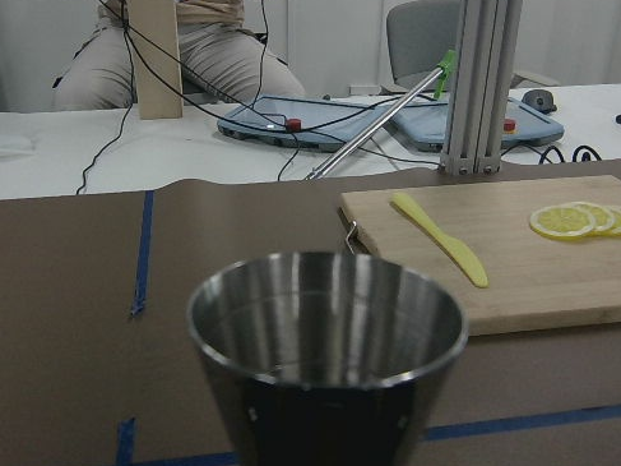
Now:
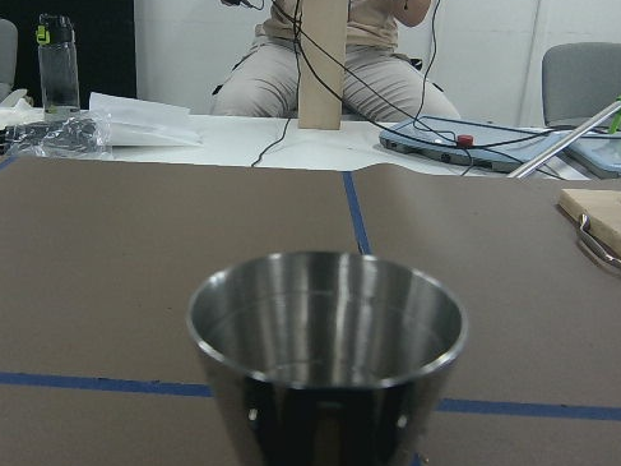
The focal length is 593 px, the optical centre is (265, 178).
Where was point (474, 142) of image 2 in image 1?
[303, 125]
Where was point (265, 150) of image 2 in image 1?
[101, 150]
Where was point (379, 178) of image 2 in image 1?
[179, 197]
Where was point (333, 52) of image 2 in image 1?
[163, 44]
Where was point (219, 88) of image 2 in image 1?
[59, 81]
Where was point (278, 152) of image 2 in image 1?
[114, 152]
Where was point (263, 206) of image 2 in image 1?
[52, 247]
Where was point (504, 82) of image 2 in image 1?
[360, 38]
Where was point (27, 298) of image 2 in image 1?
out of view
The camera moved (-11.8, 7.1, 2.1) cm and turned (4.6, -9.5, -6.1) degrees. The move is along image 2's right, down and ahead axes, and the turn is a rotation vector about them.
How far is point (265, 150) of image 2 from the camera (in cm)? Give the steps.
Same point in image 1: (101, 150)
Lens distortion: small
With the camera's turn undone = (101, 150) rotated by (-4.6, 9.5, 6.1) degrees = (204, 186)
Parallax in x = 204 − 265 = -61 px
Pixels from centre = 204 − 265 = -61 px
Depth = (focal length × move right − pixels from centre × move ahead) / parallax = (593 × (-11.8) − (-61) × 2.1) / (-61) = (-6997.4 − (-128.1)) / (-61) = -6869.3 / (-61) = 112.6 cm
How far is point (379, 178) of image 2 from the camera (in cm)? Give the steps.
Same point in image 1: (179, 197)
Lens distortion: small
With the camera's turn undone = (179, 197) rotated by (-4.6, 9.5, 6.1) degrees = (274, 240)
Parallax in x = 274 − 379 = -105 px
Pixels from centre = 274 − 265 = 9 px
Depth = (focal length × move right − pixels from centre × move ahead) / parallax = (593 × (-11.8) − 9 × 2.1) / (-105) = (-6997.4 − 18.9) / (-105) = -7016.3 / (-105) = 66.8 cm
